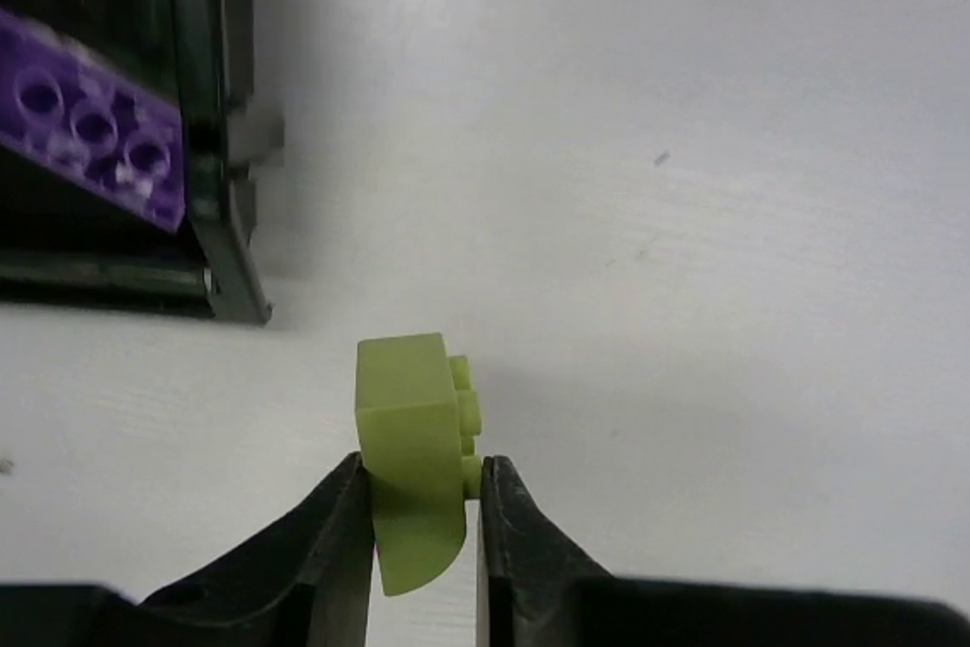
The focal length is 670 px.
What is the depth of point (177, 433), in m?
0.25
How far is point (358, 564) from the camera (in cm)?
11.9
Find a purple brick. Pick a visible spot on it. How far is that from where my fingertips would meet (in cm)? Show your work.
Where the fingertips would meet: at (417, 471), depth ≈ 14.9 cm
Purple brick: at (46, 99), depth ≈ 18.7 cm
Forward = object depth - fingertip depth = 18.7 - 14.9 = 3.8 cm
Right of the fingertips ≈ -10.7 cm
Down from the fingertips ≈ -10.1 cm
Straight-line distance = √(forward² + right² + down²) = √(3.8² + (-10.7)² + (-10.1)²) = 15.2 cm
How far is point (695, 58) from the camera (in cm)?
21.6
